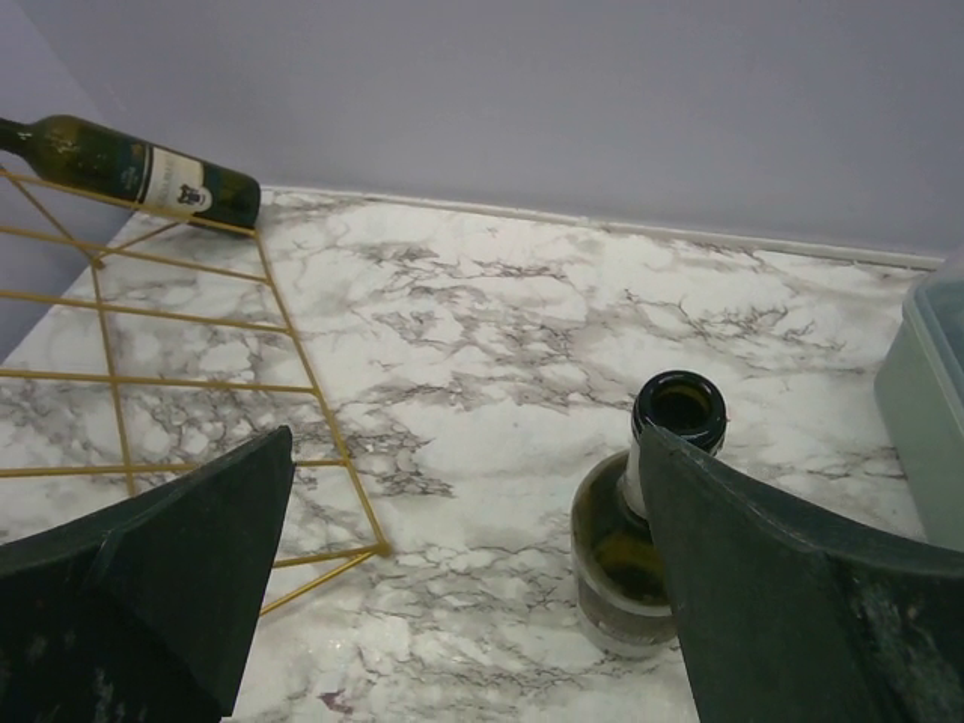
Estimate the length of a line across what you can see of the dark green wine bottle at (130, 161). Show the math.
Actual size ≈ 6.4 cm
Endpoints: (119, 199), (137, 139)
Apparent size = √((137 - 119)² + (199 - 139)²) = 63 px
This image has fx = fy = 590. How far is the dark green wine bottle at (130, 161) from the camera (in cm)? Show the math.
Depth = focal length × actual size / apparent size = 590 × 6.4 / 63 = 59.9 cm
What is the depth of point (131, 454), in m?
0.557
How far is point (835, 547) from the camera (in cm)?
7.2
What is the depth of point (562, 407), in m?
0.521
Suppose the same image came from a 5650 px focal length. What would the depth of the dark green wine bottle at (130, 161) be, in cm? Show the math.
Depth = focal length × actual size / apparent size = 5650 × 6.4 / 63 = 574.0 cm
